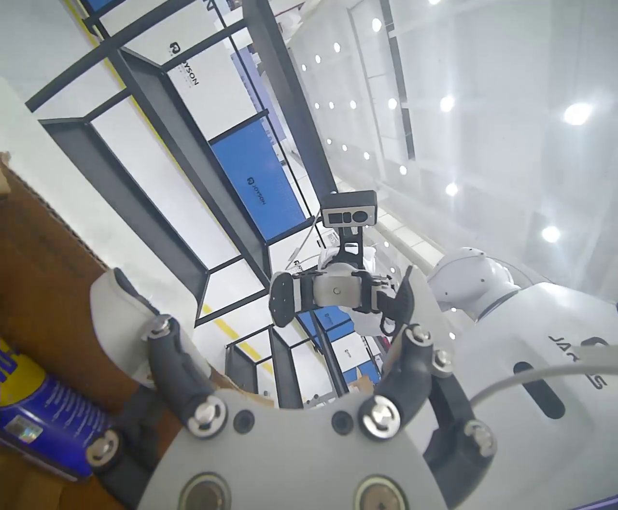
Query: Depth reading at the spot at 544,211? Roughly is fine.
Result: approx. 3.4 m
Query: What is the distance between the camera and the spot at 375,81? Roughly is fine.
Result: approx. 4.4 m
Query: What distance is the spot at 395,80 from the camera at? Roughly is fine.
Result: approx. 4.1 m
